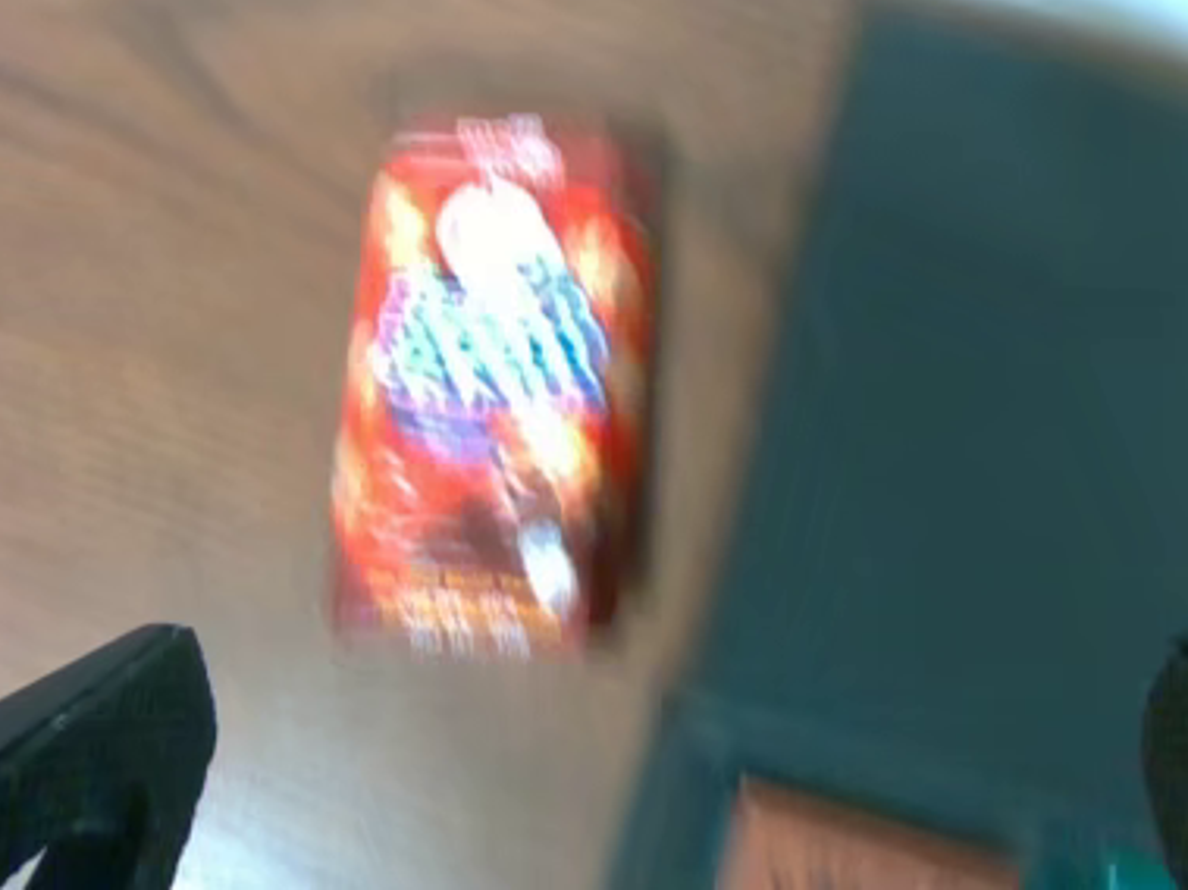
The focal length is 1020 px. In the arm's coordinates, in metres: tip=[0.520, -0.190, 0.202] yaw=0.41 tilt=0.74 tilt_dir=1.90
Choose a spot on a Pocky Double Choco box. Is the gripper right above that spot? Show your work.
Pocky Double Choco box: pixel (490, 449)
Spot straight below the gripper: (607, 639)
Error right in the image ≈ -0.033 m
Error up in the image ≈ 0.048 m
Image right, in the arm's axes = (cos(yaw), sin(yaw)) = (cos(0.41), sin(0.41)) = (0.917, 0.399)
Image up, in the arm's axes = (-sin(yaw), cos(yaw)) = (-0.399, 0.917)
Move = error right · image right + error up · image up = -0.033 · (0.917, 0.399) + 0.048 · (-0.399, 0.917) = (-0.049, 0.031) m
Target = tip + move = (0.520, -0.190) + (-0.049, 0.031) = (0.471, -0.159) m
Distance to move = √((-0.049)² + 0.031²) = 0.058 m
Lined up (within 0.02 m)? 0.058 ≥ 0.02, so no
